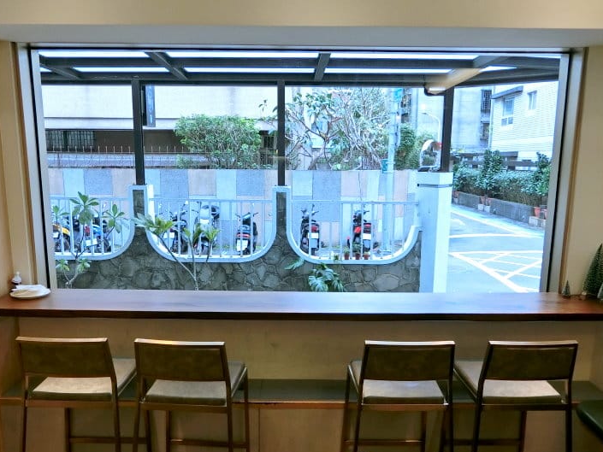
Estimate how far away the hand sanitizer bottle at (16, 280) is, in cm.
271.9
